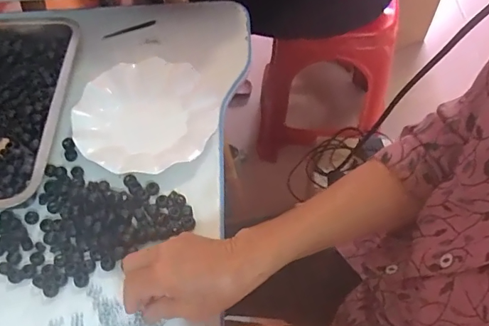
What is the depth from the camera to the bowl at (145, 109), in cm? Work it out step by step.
Edges: (70, 115), (219, 115)
Physical span across the view ≈ 19.2 cm
Apparent span = 219 - 70 = 149 px
Focal length ≈ 430 px
Distance = focal length · physical span / apparent span = 430 · 19.2 / 149 = 55.4 cm
